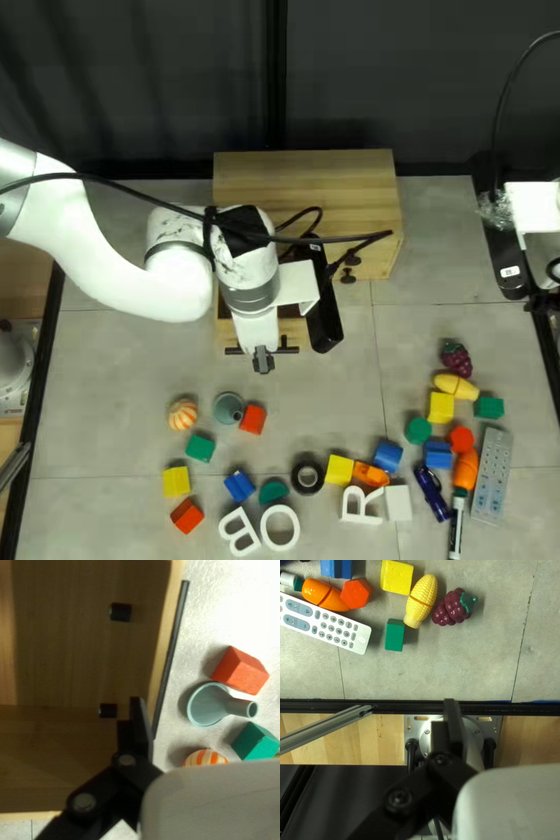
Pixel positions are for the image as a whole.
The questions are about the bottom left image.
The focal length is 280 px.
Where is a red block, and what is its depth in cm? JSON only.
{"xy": [240, 670], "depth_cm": 27.0}
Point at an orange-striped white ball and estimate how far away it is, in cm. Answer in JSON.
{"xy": [205, 758], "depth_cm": 31.3}
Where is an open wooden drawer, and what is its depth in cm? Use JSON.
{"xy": [55, 663], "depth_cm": 25.6}
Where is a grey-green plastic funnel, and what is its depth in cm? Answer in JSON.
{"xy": [205, 705], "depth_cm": 30.7}
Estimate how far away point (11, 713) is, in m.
0.26
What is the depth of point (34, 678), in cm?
26.0
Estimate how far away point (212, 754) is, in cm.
31.7
